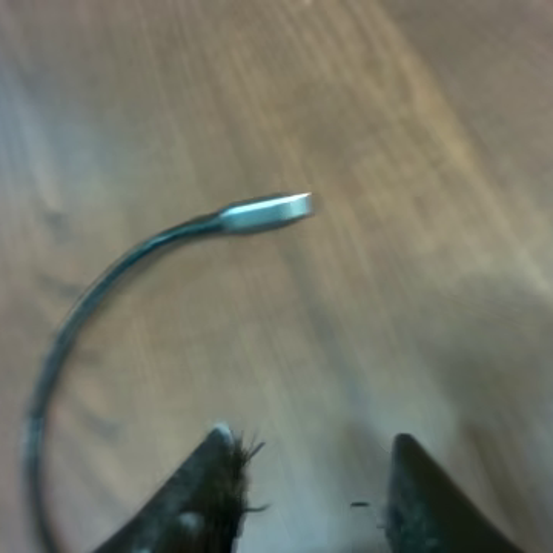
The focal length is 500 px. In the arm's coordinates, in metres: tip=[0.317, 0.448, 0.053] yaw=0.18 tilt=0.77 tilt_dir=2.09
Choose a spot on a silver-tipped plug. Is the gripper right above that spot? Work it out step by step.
Silver-tipped plug: pixel (263, 214)
Where the gripper would land: (384, 444)
Gap right in the image ≈ -0.042 m
Gap up in the image ≈ 0.080 m
Image right, in the arm's axes = (cos(yaw), sin(yaw)) = (cos(0.18), sin(0.18)) = (0.984, 0.179)
Image up, in the arm's axes = (-sin(yaw), cos(yaw)) = (-0.179, 0.984)
Move = gap right · image right + gap up · image up = -0.042 · (0.984, 0.179) + 0.080 · (-0.179, 0.984) = (-0.056, 0.071) m
Goal = tip + move = (0.317, 0.448) + (-0.056, 0.071) = (0.261, 0.519) m
Length of the move = √((-0.056)² + 0.071²) = 0.090 m
Lined up (within 0.02 m)? 0.090 ≥ 0.02, so no
